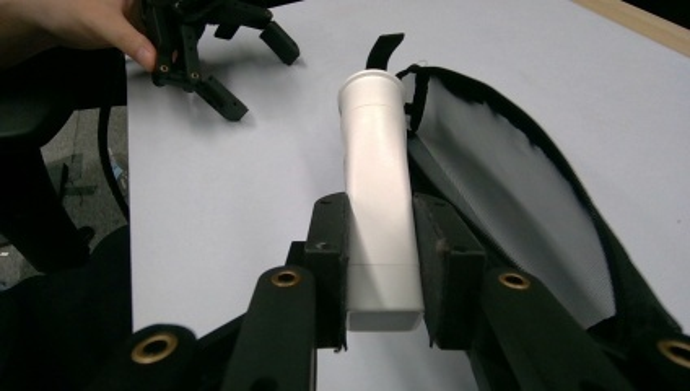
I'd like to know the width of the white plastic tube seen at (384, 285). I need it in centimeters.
Roughly 1.7 cm
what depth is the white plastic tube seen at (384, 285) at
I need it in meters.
Roughly 0.085 m
